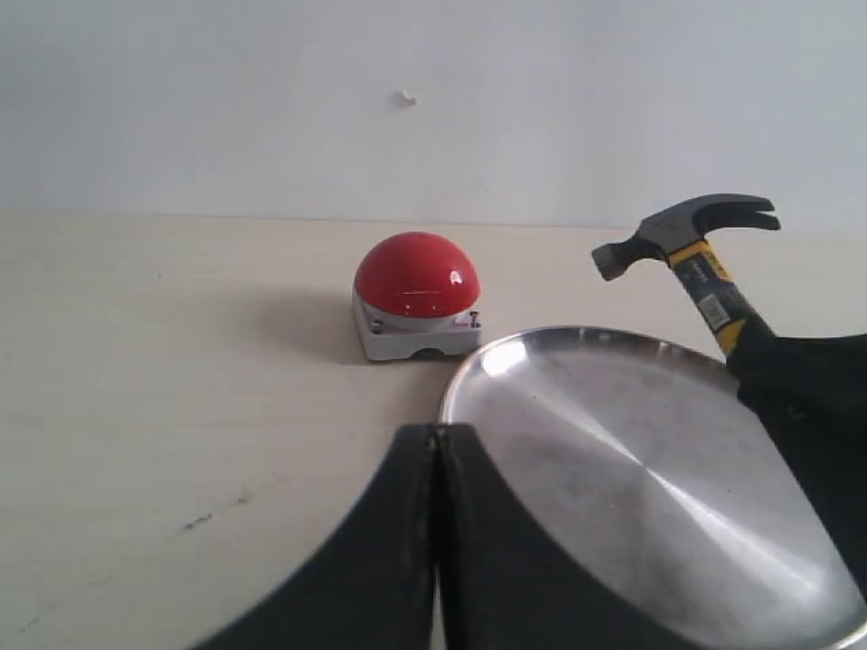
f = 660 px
**Hey, how wide's the red button in cm? No need to be exact. Number only.**
9

**Depth of the plate from the viewer in cm? No need to be exact. Number only.**
41

**What's the range from the camera to the red button in cm? No need to be exact. Number only.**
46

